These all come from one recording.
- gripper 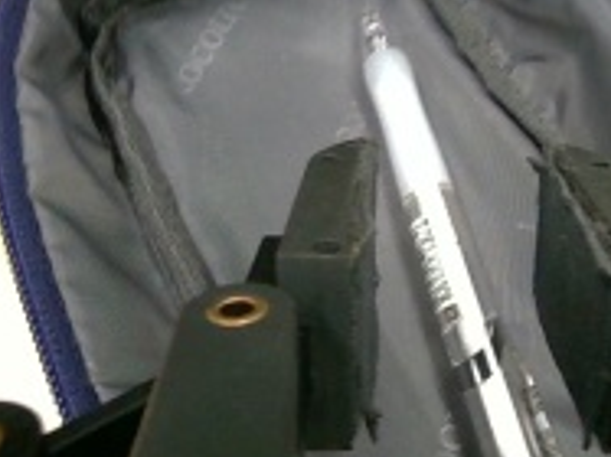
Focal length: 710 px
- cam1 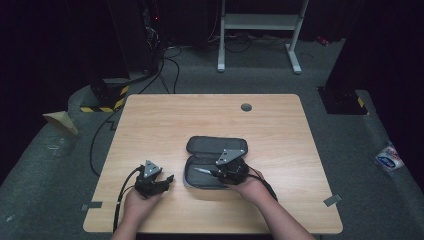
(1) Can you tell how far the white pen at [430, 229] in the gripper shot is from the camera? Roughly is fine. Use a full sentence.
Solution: The white pen at [430, 229] in the gripper shot has a depth from the camera of 15 centimeters.
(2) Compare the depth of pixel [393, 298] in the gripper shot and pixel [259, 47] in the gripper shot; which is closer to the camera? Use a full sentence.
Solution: Comparing pixel [393, 298] in the gripper shot and pixel [259, 47] in the gripper shot, the smaller distance from the camera belongs to pixel [393, 298] in the gripper shot.
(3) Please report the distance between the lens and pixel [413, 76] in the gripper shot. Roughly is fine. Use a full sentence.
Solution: The camera is separated from pixel [413, 76] in the gripper shot by 17 centimeters.
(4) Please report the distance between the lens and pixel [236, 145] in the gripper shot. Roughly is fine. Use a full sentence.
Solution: From the lens, pixel [236, 145] in the gripper shot is about 17 centimeters away.
